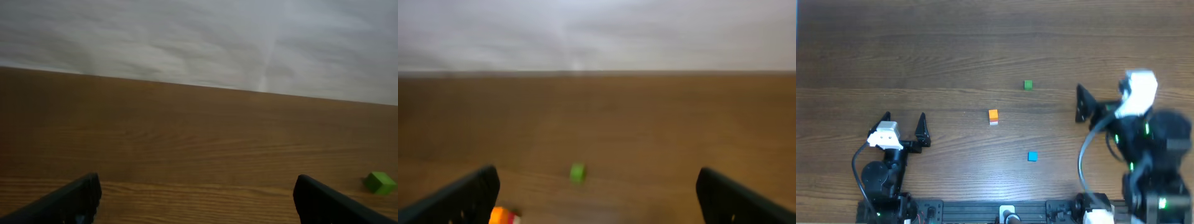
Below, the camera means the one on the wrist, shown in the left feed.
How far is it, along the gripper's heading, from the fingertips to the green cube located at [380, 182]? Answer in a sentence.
The fingertips would draw even with the green cube located at [380, 182] after a forward move of 0.20 m.

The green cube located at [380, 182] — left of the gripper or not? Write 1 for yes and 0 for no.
0

